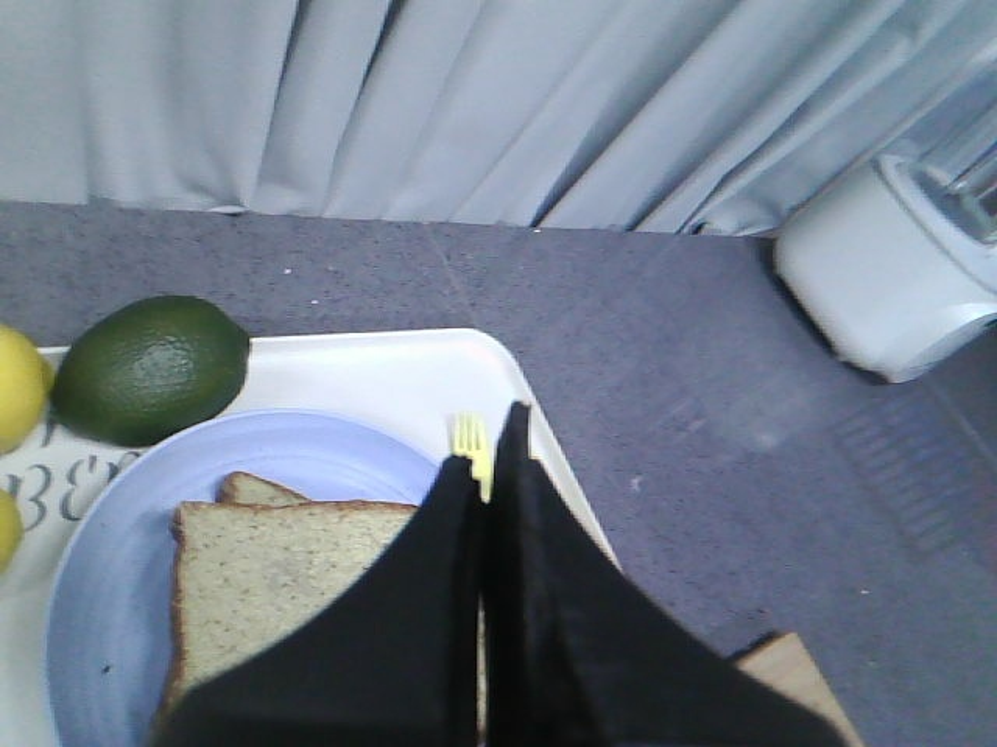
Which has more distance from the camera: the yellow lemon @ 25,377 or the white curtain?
the white curtain
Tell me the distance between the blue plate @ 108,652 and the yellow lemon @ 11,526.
66 mm
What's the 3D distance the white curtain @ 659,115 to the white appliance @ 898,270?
337 mm
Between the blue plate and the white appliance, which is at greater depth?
the white appliance
